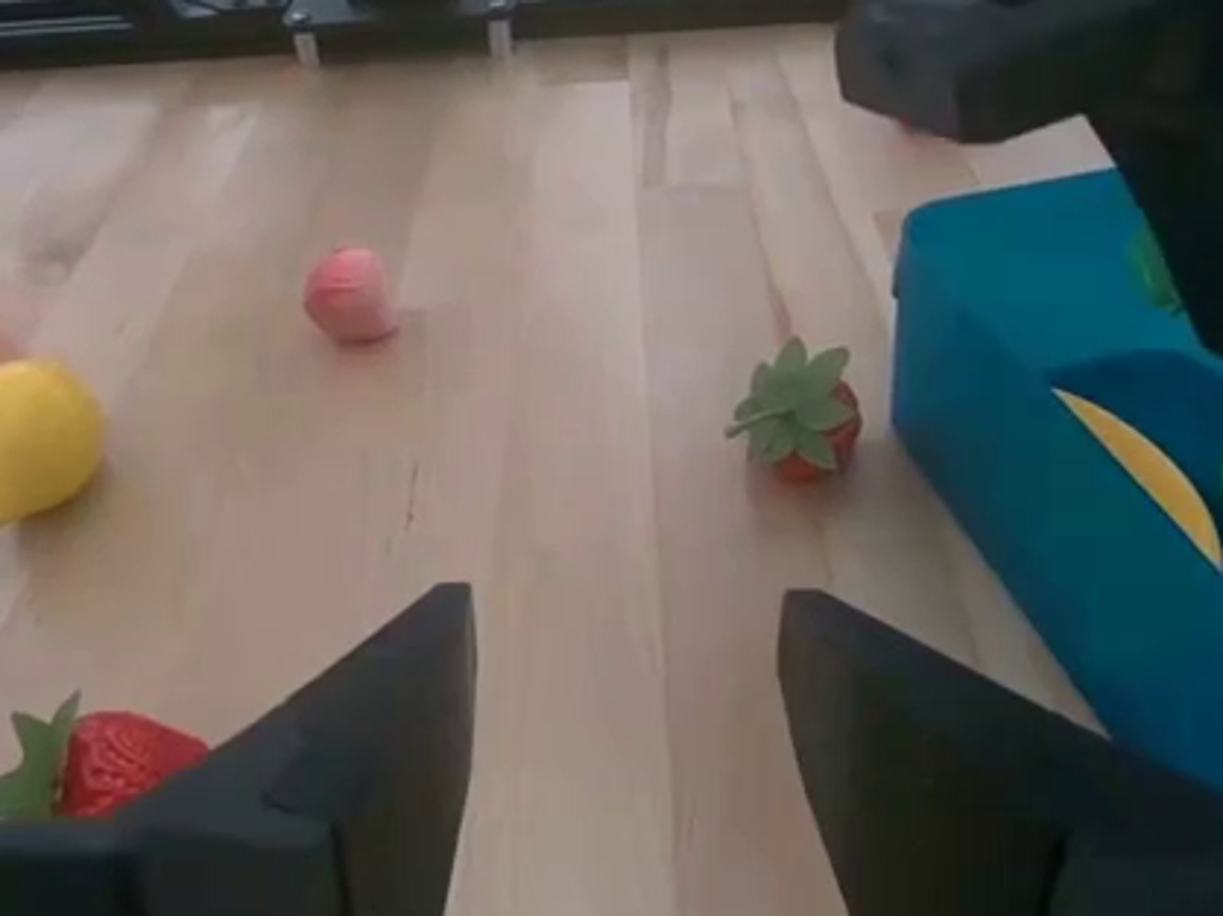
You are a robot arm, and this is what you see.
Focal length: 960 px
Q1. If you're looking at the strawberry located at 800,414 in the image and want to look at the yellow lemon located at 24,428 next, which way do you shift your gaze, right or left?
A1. left

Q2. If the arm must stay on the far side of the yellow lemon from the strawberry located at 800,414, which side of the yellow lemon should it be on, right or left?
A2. left

